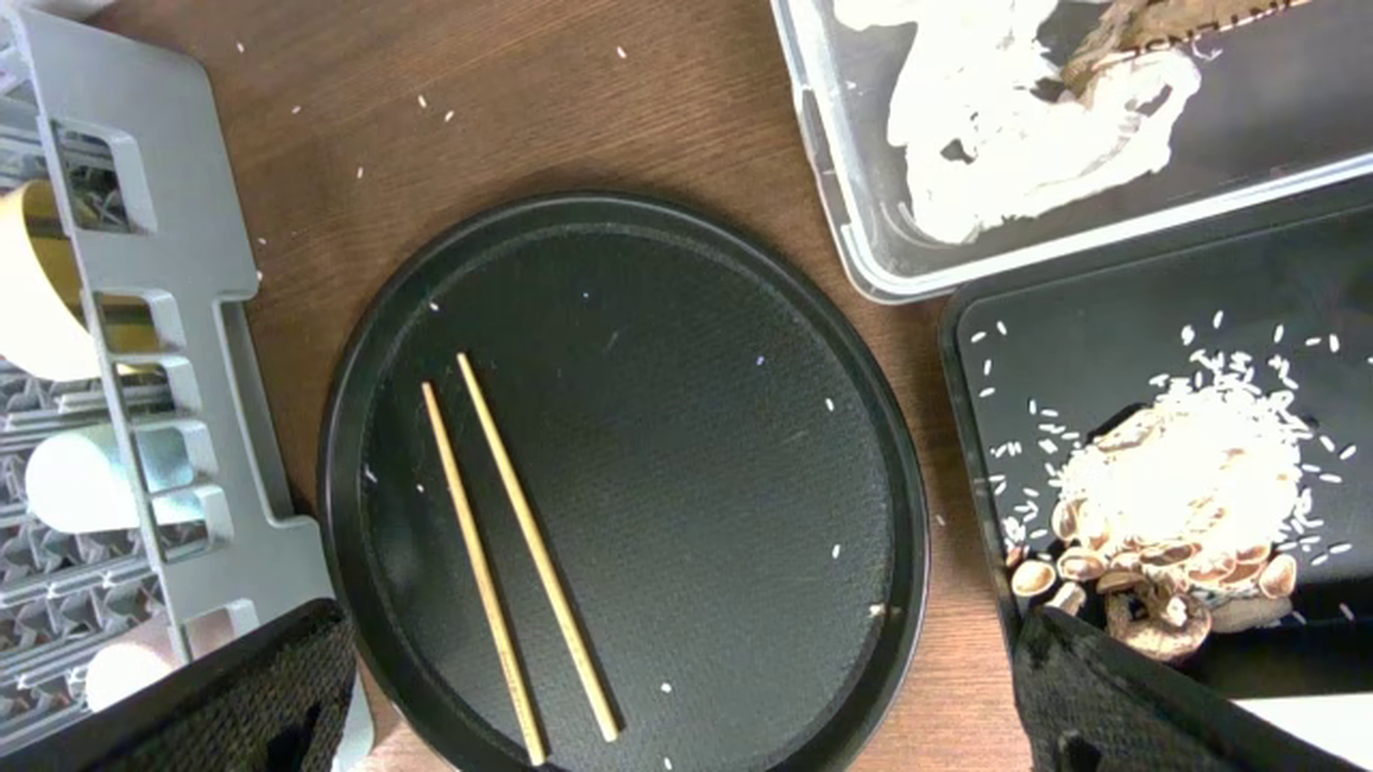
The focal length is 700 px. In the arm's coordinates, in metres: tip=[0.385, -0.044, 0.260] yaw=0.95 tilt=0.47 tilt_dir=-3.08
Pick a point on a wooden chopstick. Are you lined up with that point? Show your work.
Wooden chopstick: pixel (436, 417)
Going straight down, the gripper lands at: (847, 421)
Error right in the image ~ -0.243 m
Error up in the image ~ -0.008 m
Image right, in the arm's axes = (cos(yaw), sin(yaw)) = (cos(0.95), sin(0.95)) = (0.582, 0.813)
Image up, in the arm's axes = (-sin(yaw), cos(yaw)) = (-0.813, 0.582)
Move = error right * image right + error up * image up = -0.243 * (0.582, 0.813) + (-0.008) * (-0.813, 0.582) = (-0.135, -0.202) m
Target = tip + move = (0.385, -0.044) + (-0.135, -0.202) = (0.250, -0.246) m
Length of the move = sqrt((-0.135)**2 + (-0.202)**2) = 0.243 m
Lined up (within 0.02 m)? 0.243 >= 0.02, so no
